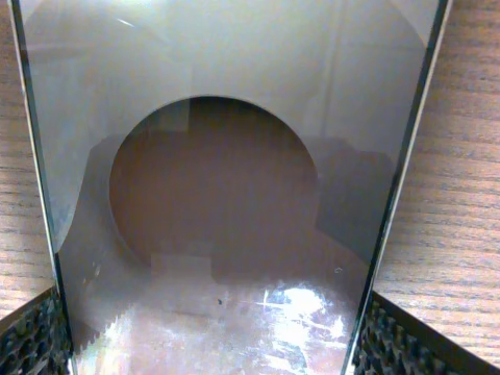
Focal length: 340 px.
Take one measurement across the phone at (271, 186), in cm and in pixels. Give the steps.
Actual size ≈ 8.6 cm
Endpoints: (40, 186), (399, 186)
Apparent size = 399 - 40 = 359 px
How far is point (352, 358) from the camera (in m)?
0.097
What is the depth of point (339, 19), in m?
0.066
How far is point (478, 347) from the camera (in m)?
0.100
